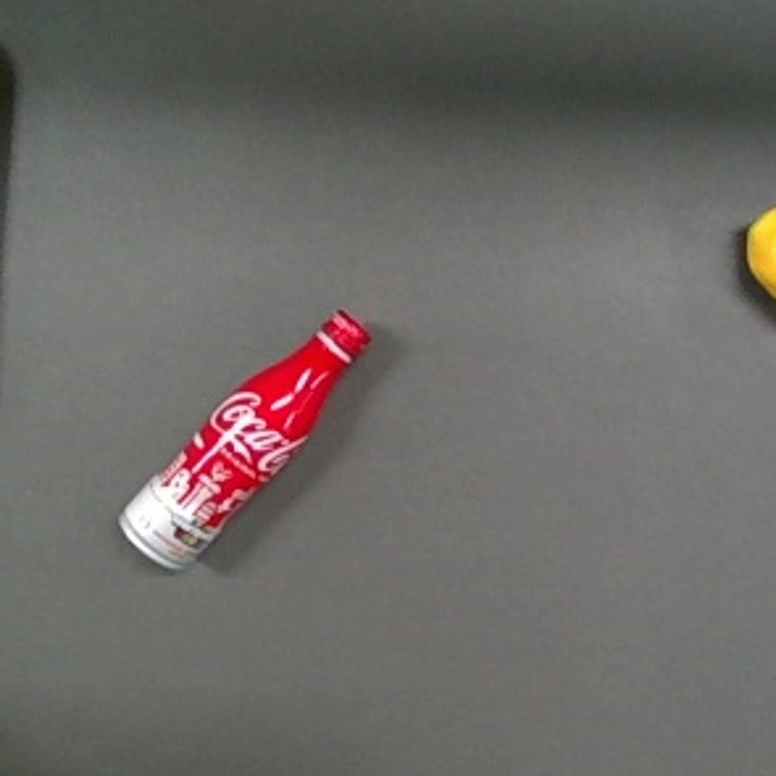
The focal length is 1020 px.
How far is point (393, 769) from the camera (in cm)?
66.9
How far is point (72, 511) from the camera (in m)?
0.663
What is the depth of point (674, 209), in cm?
64.9
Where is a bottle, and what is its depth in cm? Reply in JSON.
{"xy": [251, 437], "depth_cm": 61.0}
